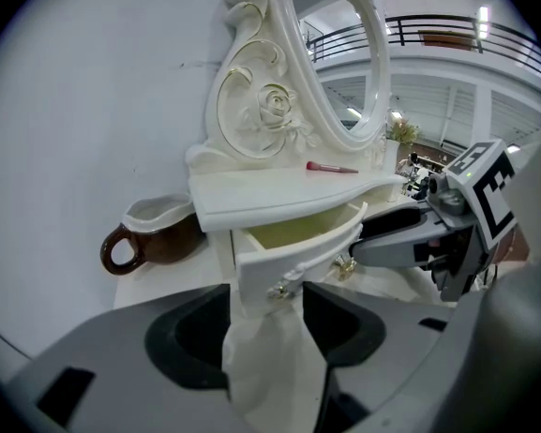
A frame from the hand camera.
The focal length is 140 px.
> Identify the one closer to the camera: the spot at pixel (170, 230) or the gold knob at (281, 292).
The gold knob at (281, 292).
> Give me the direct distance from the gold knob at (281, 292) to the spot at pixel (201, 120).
About 9.1 in.
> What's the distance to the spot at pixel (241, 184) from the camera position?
About 5.7 in.
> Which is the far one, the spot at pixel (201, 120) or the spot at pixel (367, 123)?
The spot at pixel (367, 123).
